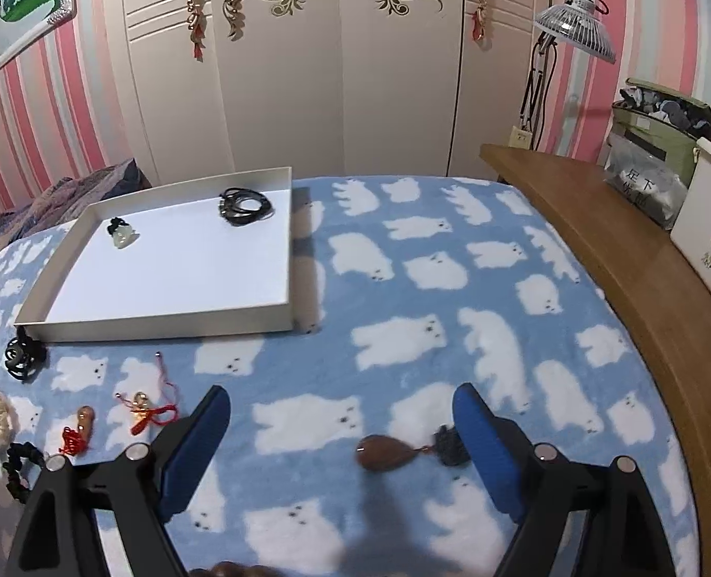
<question>Kindly provide the distance between the white tray at pixel (159,320) and the blanket at pixel (442,280). (in cm)</question>
<answer>25.4</answer>
<question>Which is the far one, the white tray at pixel (159,320) or the blanket at pixel (442,280)?</question>
<answer>blanket</answer>
<question>How do the point at (391,402) and the point at (342,171) compare, which is closer to the camera?</question>
<answer>point at (391,402)</answer>
<question>Does the camera see the point at (458,459) from a shorter distance than the point at (251,37)? True or false?</question>
<answer>true</answer>
<question>What depth does the camera see the point at (109,118) at (cm)?</question>
<answer>119.8</answer>
